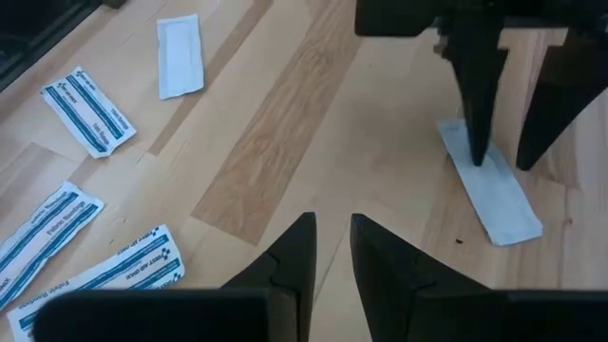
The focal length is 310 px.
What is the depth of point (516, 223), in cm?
18.3
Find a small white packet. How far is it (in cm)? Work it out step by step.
Pixel: (98, 124)
Endpoints: (68, 128), (105, 96)
Size in pixels = √((105 - 68)² + (128 - 96)²) = 49 px
True size ≈ 3.3 cm
Depth = focal length × true size / size in pixels = 310 × 3.3 / 49 = 20.9 cm
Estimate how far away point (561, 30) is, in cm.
25.7
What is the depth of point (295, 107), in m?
0.224
